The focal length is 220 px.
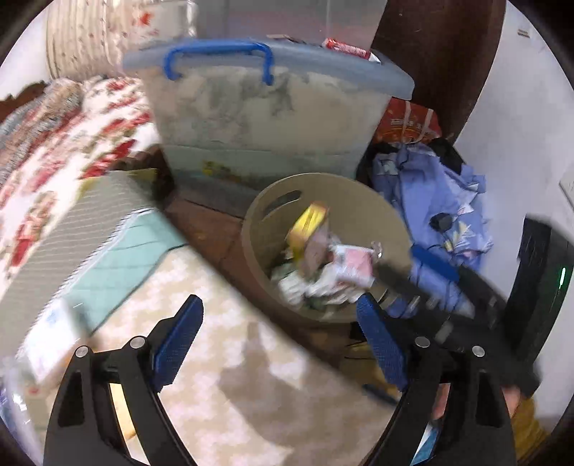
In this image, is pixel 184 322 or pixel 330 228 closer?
pixel 184 322

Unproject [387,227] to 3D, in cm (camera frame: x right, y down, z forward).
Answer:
(15.7, -2.0, 29.9)

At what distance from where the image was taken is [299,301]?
323 mm

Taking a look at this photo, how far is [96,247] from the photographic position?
8.17 inches

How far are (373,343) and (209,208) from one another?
509mm

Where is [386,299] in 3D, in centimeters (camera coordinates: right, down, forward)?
(12.4, 6.9, 23.2)

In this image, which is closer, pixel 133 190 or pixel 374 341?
pixel 374 341

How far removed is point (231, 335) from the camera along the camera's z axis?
0.17 metres

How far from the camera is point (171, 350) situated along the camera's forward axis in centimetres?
7.1

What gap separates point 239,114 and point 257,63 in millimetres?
100

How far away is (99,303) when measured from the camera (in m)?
0.17

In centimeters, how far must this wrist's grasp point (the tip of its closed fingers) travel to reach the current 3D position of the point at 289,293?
19.6

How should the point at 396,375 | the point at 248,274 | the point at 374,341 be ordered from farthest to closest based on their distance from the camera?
the point at 248,274, the point at 374,341, the point at 396,375

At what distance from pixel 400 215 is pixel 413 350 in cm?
50.3

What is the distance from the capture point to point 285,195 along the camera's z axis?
318 millimetres

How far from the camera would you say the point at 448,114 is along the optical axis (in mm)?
643

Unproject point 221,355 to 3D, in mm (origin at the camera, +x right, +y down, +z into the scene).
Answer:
(-50, 96, 162)

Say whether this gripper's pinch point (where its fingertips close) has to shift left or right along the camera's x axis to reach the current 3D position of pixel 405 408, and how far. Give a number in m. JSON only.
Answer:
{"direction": "right", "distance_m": 0.034}

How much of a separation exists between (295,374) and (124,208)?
0.29 meters

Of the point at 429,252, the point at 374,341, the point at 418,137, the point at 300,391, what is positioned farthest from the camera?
the point at 418,137

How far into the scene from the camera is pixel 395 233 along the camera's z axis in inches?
11.24

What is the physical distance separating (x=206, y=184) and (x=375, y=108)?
0.36 metres

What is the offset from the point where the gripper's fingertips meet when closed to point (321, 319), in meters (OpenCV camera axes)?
(0.038, 0.039, 0.065)

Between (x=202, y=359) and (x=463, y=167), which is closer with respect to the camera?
(x=202, y=359)

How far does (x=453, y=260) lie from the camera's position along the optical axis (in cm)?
47.1

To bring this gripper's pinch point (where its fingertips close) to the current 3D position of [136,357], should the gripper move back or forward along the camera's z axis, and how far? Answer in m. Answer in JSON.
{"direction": "back", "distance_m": 0.073}

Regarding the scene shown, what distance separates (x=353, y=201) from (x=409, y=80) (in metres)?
0.20
